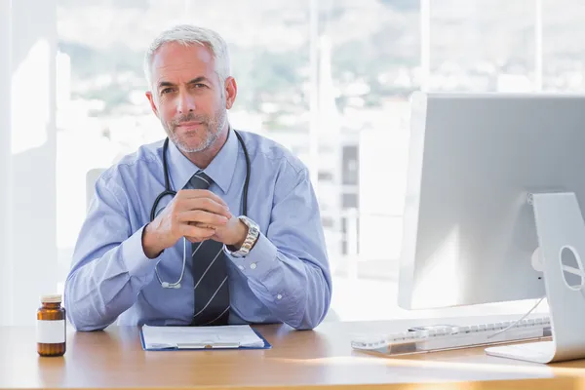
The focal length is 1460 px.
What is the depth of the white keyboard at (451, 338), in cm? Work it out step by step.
Edges: (351, 346), (550, 328)
Actual span ~ 30.9 cm
Span in the image = sqrt((550 - 351)**2 + (346 - 328)**2) = 200 px
Depth = focal length * actual span / span in the image = 1460 * 30.9 / 200 = 225.6 cm
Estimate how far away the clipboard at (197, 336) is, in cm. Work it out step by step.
Edges: (140, 339), (264, 338)
Actual span ~ 18.7 cm
Span in the image = sqrt((264 - 140)**2 + (339 - 338)**2) = 124 px
Depth = focal length * actual span / span in the image = 1460 * 18.7 / 124 = 220.2 cm
